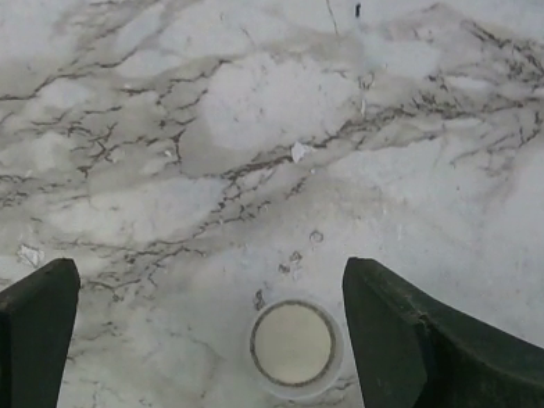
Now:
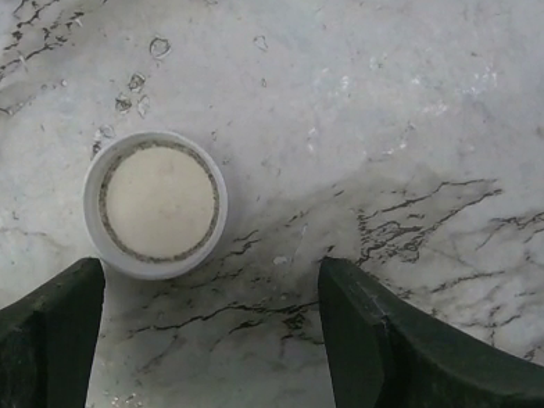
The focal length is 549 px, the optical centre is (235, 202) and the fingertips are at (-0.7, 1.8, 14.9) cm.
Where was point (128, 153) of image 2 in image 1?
[278, 305]
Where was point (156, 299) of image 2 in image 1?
out of view
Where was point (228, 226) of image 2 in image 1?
[336, 370]
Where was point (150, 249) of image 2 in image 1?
[278, 374]
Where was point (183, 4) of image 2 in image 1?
[338, 214]
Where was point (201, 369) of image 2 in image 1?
out of view
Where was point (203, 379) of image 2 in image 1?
out of view
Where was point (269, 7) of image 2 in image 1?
[394, 230]
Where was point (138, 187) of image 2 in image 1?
[280, 329]
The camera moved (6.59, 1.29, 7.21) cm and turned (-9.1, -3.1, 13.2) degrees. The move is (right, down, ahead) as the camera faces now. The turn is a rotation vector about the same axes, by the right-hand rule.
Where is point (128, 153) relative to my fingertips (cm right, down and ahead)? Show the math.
In image 1: (278, 305)
Lens distortion: small
Without the rotation = (278, 305) rotated by (9.1, 3.1, -13.2) degrees = (319, 202)
Shift in x = 319 - 128 = 191 px
Pixels from centre = 319 - 235 = 84 px
Depth = (focal length * move right - pixels from centre * move ahead) / shift = (549 * 6.59 - 84 * 7.21) / 191 = (3617.91 - 605.64) / 191 = 3012.27 / 191 = 15.8 cm
Right of the camera = (x - centre x) * depth / focal length = (128 - 235) * 15.8 / 549 = -3.1 cm
Down from the camera = (y - centre y) * depth / focal length = (153 - 202) * 15.8 / 549 = -1.4 cm
Offset = (right, down, depth) - fingertips = (-3.1, -1.4, 15.8) - (-0.7, 1.8, 14.9) = (-2.4, -3.2, 0.9) cm
Is that point where the fingertips would close? no
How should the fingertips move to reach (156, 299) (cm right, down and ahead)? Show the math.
In image 1: out of view, so can't triangulate
Depth: about 15.7 cm
Right of the camera = (x - centre x) * depth / focal length = (156 - 235) * 15.7 / 549 = -2.3 cm
Down from the camera = (y - centre y) * depth / focal length = (299 - 202) * 15.7 / 549 = 2.8 cm
Offset = (right, down, depth) - fingertips = (-2.3, 2.8, 15.7) - (-0.7, 1.8, 14.9) = (-1.6, 1.0, 0.8) cm
Is that point where the fingertips would close? maybe
